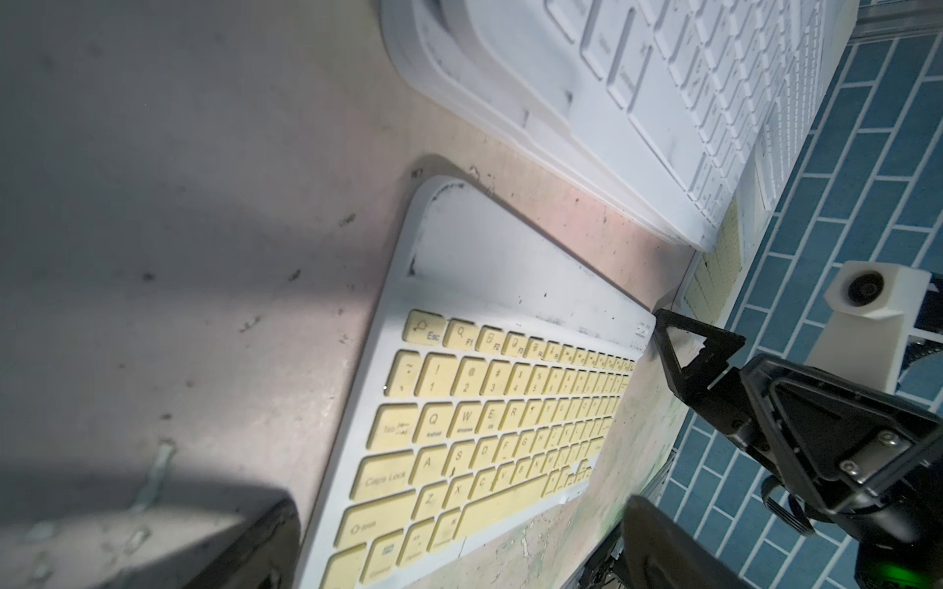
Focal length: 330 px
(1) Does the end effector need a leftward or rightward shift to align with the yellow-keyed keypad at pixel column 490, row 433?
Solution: Right.
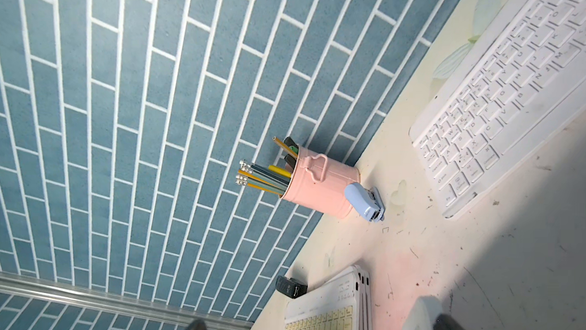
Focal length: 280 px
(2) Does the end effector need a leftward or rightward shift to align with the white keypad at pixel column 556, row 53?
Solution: Right.
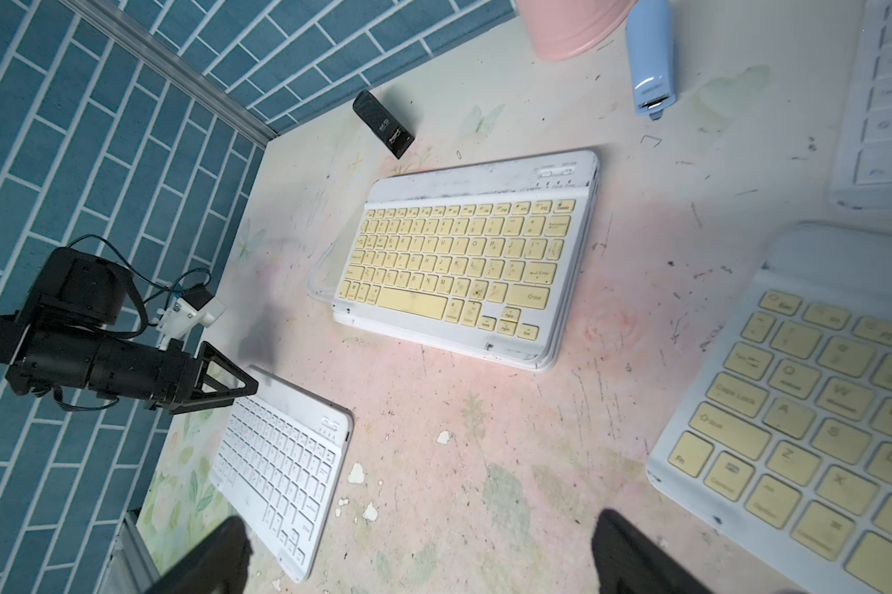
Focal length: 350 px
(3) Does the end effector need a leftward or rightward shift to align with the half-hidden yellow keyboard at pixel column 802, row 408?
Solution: Right.
